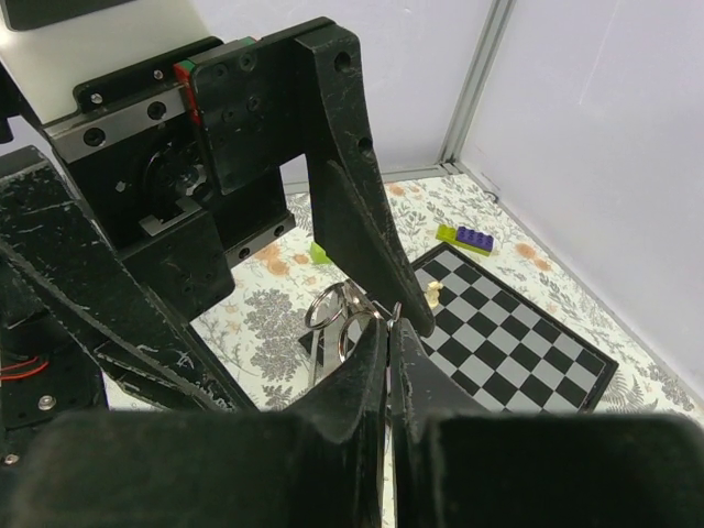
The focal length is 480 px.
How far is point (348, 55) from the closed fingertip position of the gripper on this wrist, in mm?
95

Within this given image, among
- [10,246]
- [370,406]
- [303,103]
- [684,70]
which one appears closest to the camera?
[370,406]

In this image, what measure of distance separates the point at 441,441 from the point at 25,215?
0.417 feet

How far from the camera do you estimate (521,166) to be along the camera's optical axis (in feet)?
2.89

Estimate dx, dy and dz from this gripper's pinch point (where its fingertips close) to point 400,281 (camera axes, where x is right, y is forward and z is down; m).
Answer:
(0.007, 0.035, -0.013)

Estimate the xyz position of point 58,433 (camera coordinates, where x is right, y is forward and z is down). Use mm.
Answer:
(-21, 35, 12)

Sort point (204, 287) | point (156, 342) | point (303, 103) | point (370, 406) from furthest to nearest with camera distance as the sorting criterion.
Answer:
point (204, 287) > point (303, 103) > point (156, 342) > point (370, 406)

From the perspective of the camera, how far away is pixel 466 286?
27.25 inches

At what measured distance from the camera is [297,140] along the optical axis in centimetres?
18.9

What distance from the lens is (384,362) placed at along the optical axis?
0.11 metres

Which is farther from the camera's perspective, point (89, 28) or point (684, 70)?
point (684, 70)

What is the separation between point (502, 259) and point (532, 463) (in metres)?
0.80

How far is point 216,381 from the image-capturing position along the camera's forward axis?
5.98 inches

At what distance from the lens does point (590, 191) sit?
29.96 inches

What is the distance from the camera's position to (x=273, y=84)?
169 mm

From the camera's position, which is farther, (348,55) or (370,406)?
(348,55)

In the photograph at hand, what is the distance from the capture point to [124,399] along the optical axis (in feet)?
1.65

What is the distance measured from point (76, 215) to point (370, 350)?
86mm

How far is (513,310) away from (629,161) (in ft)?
0.97

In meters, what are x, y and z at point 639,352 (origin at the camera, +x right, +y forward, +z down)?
(0.440, 0.687, 0.135)

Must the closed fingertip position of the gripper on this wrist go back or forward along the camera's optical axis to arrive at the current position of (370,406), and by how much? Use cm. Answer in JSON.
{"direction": "back", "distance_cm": 6.8}

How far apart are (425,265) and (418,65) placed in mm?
397

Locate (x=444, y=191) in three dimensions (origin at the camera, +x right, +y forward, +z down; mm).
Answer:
(181, 910, -139)

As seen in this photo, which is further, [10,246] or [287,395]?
[287,395]

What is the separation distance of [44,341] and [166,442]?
1.815ft

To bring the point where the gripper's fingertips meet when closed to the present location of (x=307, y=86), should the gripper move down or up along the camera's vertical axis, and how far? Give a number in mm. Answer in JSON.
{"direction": "up", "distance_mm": 82}

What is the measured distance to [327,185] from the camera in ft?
0.61
